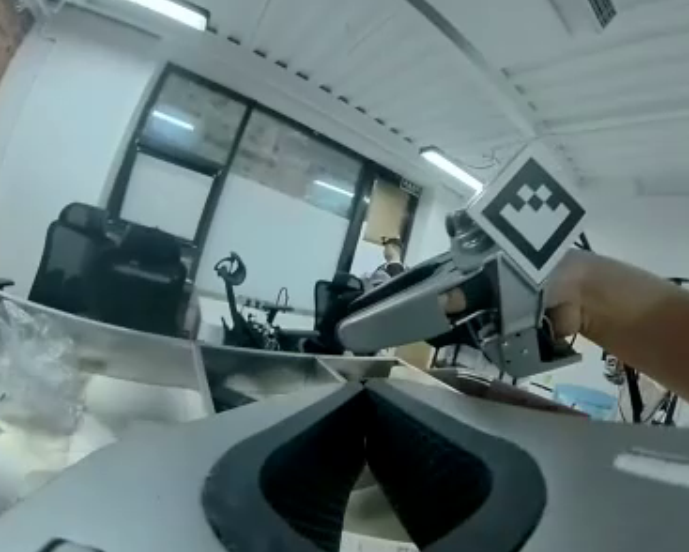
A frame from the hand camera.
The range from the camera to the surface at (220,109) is 2.4 m.
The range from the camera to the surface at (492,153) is 2.7 m.
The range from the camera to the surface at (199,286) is 2.7 m.
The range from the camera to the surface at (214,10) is 1.5 m.
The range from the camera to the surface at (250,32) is 1.8 m.
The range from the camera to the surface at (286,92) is 2.3 m.
